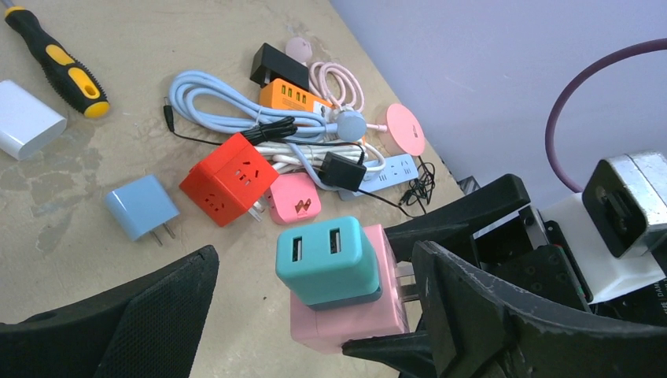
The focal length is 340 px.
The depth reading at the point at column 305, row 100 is 0.430m.
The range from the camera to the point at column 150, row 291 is 0.095m.
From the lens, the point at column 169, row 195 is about 0.318m away.
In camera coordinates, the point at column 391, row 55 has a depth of 0.683m.
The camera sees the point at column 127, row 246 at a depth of 0.282m.
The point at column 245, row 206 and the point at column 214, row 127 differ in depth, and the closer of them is the point at column 245, row 206.
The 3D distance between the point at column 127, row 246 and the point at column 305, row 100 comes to 0.258m.
